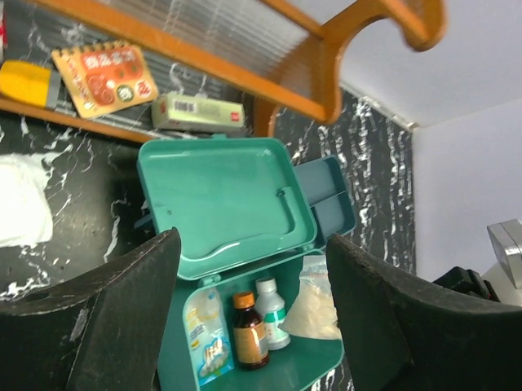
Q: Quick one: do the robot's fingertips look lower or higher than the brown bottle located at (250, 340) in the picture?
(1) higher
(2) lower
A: 1
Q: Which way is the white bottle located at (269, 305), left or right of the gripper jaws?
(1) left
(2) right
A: 2
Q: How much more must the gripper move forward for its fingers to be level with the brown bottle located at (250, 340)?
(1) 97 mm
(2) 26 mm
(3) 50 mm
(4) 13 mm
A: 3
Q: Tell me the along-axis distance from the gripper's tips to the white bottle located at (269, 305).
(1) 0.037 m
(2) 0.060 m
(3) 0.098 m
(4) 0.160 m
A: 3
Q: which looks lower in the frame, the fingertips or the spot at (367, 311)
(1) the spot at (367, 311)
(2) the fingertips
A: 1
